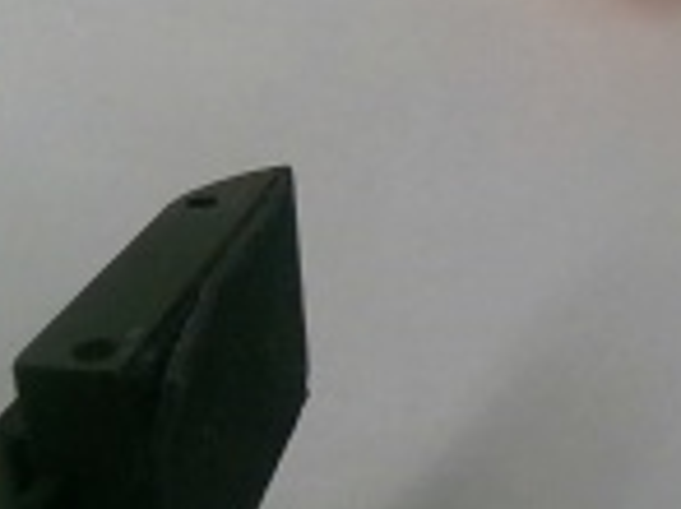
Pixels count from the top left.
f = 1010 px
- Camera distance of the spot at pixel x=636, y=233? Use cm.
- It's roughly 17.2 centimetres from the lens.
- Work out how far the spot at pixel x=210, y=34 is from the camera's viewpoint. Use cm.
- 19.7 centimetres or so.
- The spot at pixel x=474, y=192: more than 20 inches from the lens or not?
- no
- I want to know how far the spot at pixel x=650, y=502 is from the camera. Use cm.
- Roughly 14.5 centimetres from the viewpoint.
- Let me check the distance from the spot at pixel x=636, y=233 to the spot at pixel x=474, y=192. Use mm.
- Roughly 30 millimetres.
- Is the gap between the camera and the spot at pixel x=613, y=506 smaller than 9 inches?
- yes
